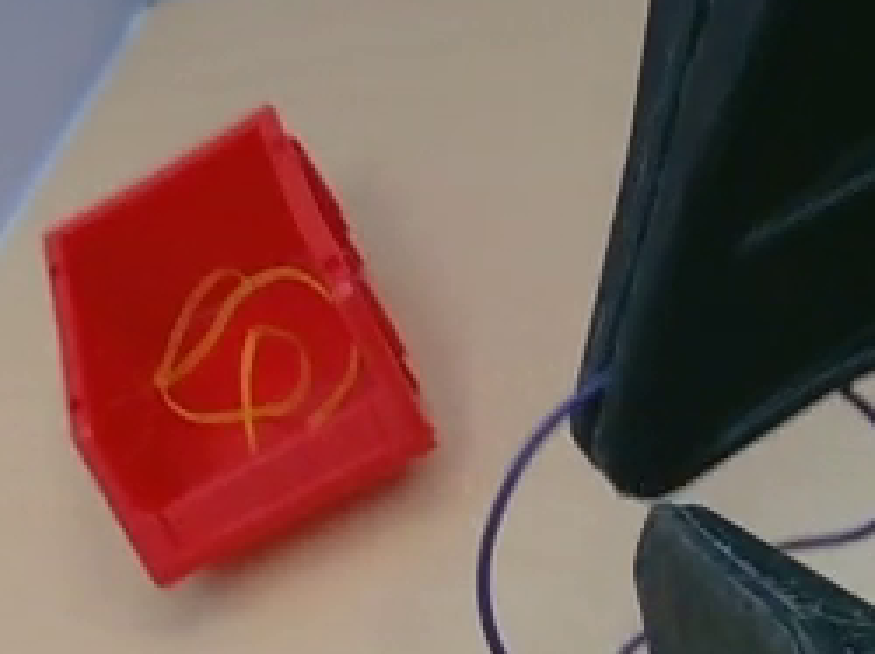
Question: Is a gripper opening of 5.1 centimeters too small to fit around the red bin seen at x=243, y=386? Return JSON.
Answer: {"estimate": true}

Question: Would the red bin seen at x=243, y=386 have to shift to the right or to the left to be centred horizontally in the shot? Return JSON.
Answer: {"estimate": "right"}

